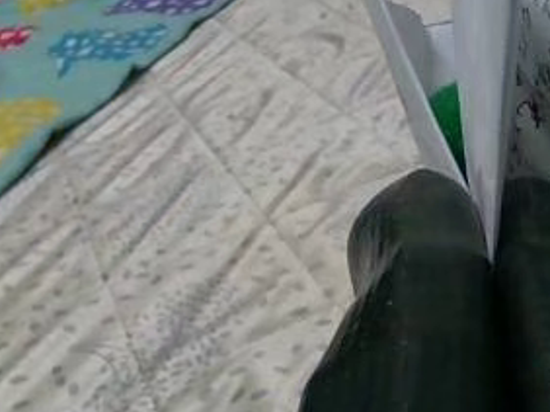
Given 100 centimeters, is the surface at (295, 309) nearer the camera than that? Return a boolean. True
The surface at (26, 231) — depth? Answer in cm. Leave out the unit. 56.3
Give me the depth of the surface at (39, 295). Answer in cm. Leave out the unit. 49.1
